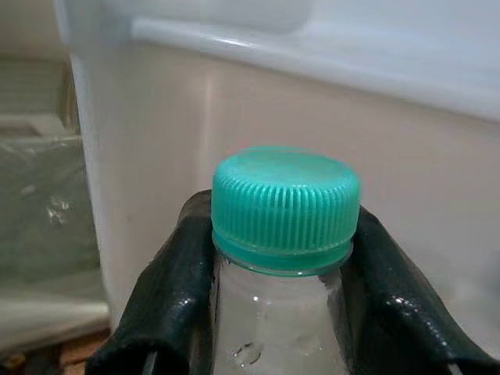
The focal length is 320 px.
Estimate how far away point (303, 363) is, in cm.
7.6
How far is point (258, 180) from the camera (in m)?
0.06
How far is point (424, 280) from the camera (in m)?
0.06
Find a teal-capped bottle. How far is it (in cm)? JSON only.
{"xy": [285, 203], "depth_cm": 5.8}
